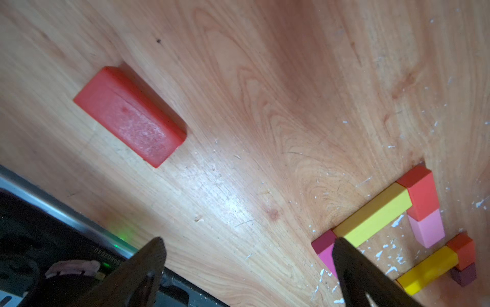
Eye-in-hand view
- estimated depth of the lone red block (centimetres): 11
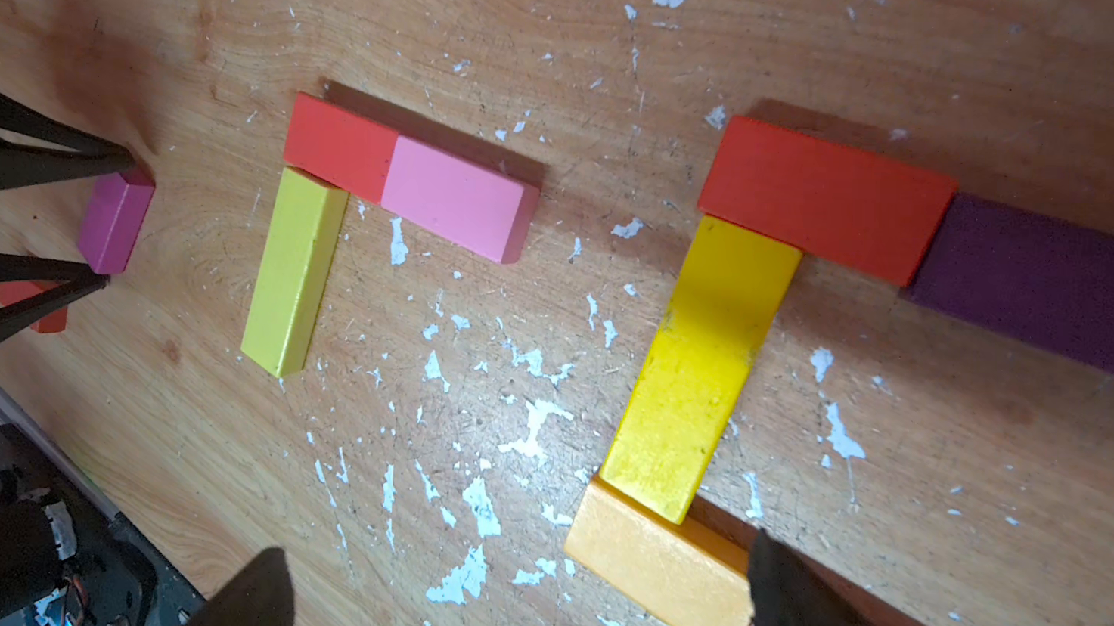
- estimated depth of the dark purple block seen at (1075, 295) (centimetres): 12
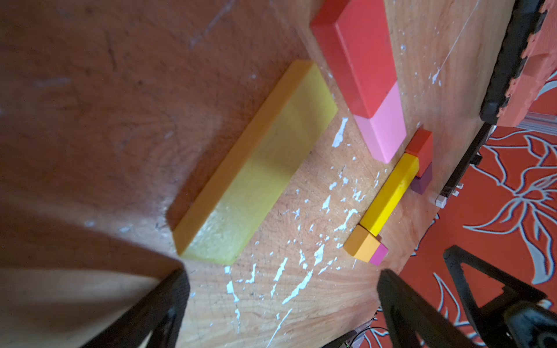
- estimated depth of the loose yellow bar (centimetres): 8
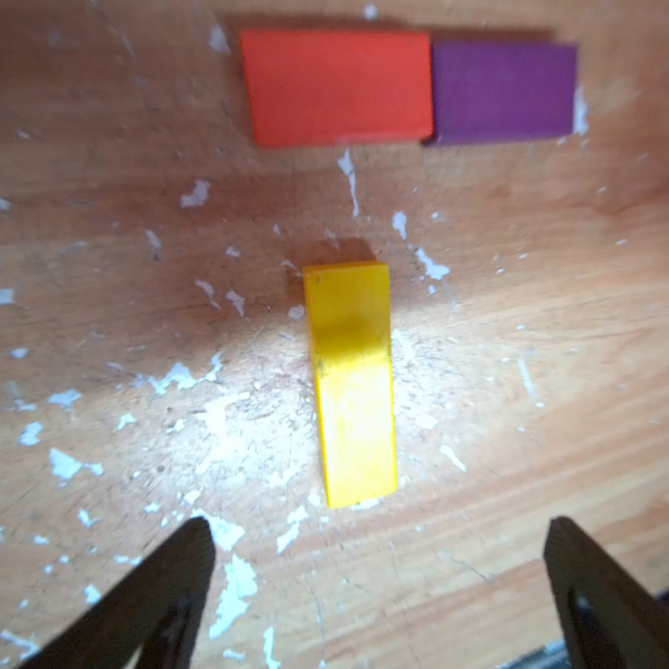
- estimated depth of the red block seen at (335, 87) (centimetres): 12
